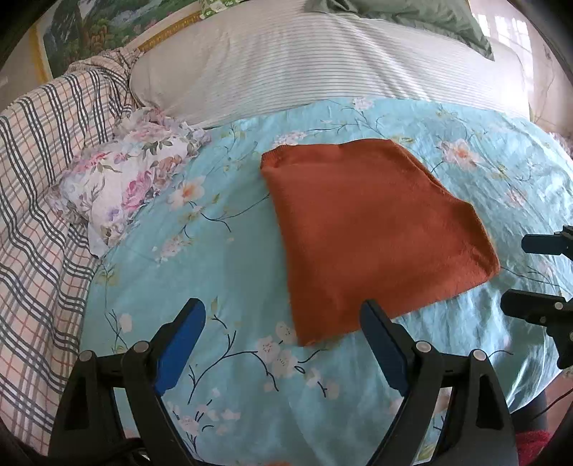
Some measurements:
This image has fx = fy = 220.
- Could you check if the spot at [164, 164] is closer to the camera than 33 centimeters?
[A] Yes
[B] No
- B
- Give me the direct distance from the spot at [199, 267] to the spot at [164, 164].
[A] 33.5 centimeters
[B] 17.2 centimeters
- A
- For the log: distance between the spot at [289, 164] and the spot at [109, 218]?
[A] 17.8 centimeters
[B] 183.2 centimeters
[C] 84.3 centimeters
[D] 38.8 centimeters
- D
